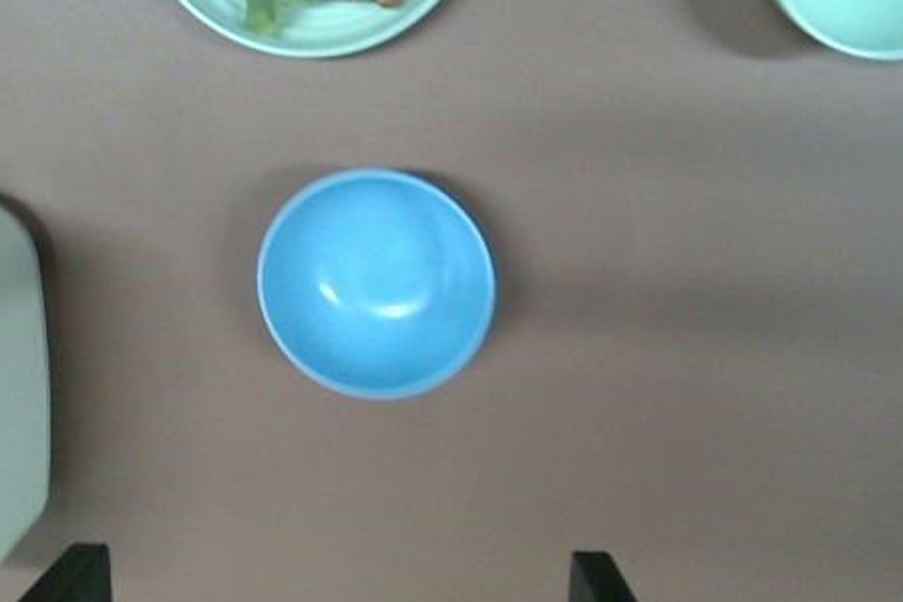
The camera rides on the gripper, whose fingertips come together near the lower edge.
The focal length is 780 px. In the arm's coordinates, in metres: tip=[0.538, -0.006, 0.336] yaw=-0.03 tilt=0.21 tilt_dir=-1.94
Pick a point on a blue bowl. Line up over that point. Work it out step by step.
Blue bowl: pixel (377, 278)
Going straight down, the gripper lands at: (410, 248)
Offset right in the image: about -0.021 m
Offset up in the image: about -0.020 m
Image right, in the arm's axes = (cos(yaw), sin(yaw)) = (cos(-0.03), sin(-0.03)) = (1.000, -0.030)
Image up, in the arm's axes = (-sin(yaw), cos(yaw)) = (0.030, 1.000)
Move = offset right * image right + offset up * image up = -0.021 * (1.000, -0.030) + (-0.020) * (0.030, 1.000) = (-0.022, -0.019) m
Target = tip + move = (0.538, -0.006) + (-0.022, -0.019) = (0.516, -0.025) m
Length of the move = sqrt((-0.022)^2 + (-0.019)^2) = 0.029 m
Already lined up (within 0.02 m)? 0.029 >= 0.02, so no
